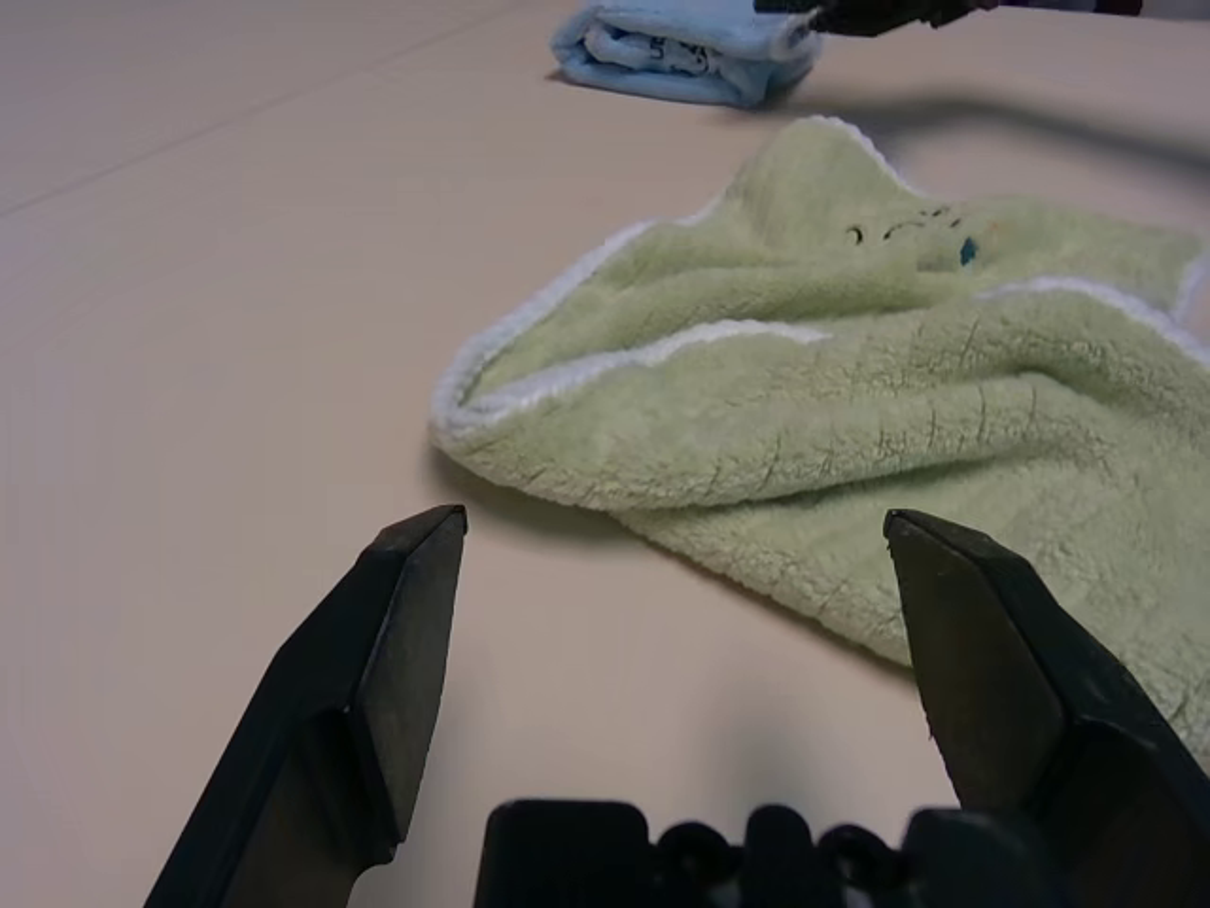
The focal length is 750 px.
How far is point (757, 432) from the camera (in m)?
0.20
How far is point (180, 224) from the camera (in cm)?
34.4
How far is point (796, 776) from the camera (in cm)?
17.0
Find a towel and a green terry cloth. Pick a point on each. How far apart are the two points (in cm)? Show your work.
Towel: at (704, 52), depth ≈ 44.9 cm
Green terry cloth: at (787, 364), depth ≈ 24.7 cm
Offset across the image ≈ 21.5 cm
Depth offset = 44.9 - 24.7 = 20.2 cm
Distance = √(offset across the image² + depth offset²) = √(21.5² + 20.2²) = 29.5 cm
